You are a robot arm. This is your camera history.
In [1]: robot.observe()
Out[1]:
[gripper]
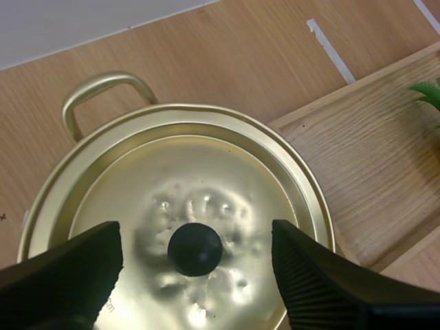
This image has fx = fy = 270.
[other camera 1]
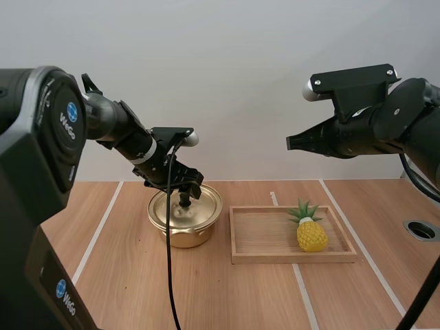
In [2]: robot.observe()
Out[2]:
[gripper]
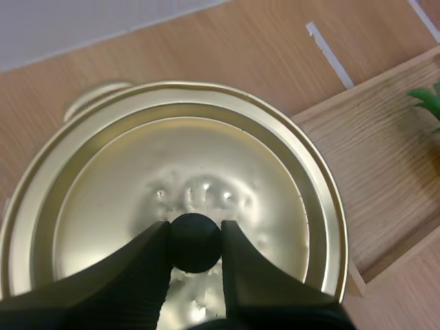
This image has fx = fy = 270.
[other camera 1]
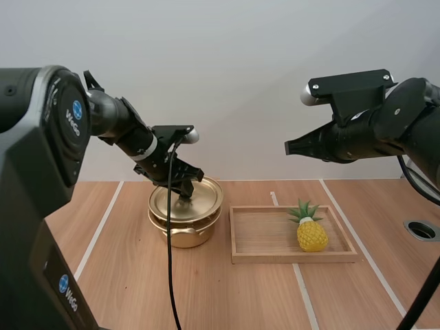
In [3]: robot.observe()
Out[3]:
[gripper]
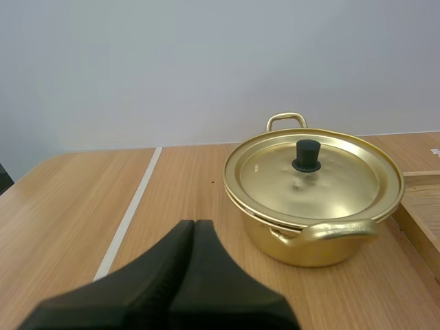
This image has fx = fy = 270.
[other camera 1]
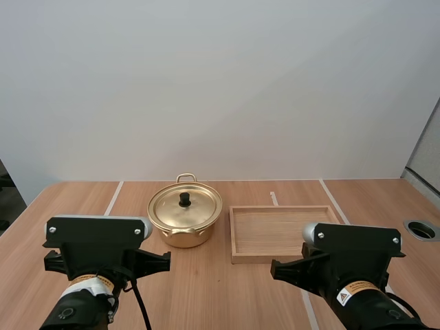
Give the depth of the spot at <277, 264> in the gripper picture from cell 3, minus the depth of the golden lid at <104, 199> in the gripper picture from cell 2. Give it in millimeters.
120
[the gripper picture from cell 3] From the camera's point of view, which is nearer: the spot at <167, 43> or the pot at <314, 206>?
pot at <314, 206>
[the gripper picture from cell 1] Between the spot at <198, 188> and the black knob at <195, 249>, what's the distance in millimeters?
42
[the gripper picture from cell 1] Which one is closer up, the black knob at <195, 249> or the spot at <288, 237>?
spot at <288, 237>
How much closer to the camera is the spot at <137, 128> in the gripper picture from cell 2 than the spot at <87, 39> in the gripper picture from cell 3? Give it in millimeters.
244
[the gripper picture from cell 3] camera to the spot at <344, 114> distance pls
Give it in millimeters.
447
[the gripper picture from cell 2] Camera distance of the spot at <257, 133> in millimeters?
157
